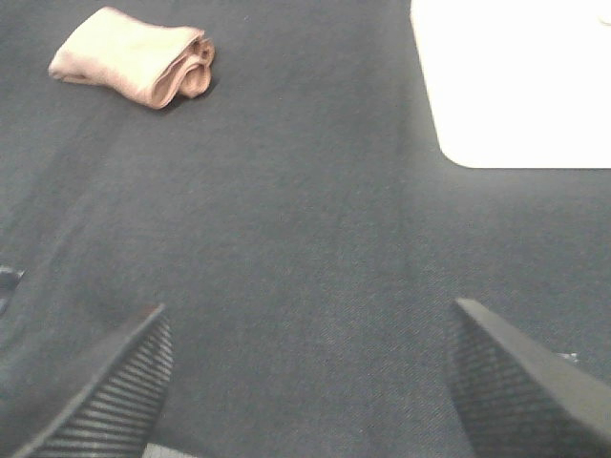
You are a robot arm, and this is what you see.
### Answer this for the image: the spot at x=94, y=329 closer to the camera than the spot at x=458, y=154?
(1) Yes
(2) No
1

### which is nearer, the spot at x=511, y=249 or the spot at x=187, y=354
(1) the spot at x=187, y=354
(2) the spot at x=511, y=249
1

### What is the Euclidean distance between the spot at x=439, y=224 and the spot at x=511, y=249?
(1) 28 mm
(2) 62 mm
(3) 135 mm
2

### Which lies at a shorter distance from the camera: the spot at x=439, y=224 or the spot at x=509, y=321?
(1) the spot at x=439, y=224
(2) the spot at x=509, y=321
2

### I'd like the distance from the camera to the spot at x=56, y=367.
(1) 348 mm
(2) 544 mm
1

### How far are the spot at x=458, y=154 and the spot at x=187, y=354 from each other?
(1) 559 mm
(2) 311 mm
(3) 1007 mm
2

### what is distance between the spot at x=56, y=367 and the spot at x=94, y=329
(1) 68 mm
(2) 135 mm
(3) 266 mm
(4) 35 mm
4

